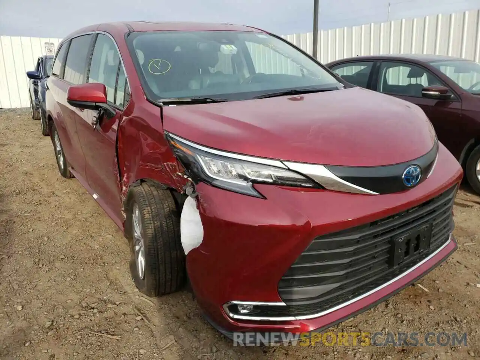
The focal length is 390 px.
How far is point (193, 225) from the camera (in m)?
1.819
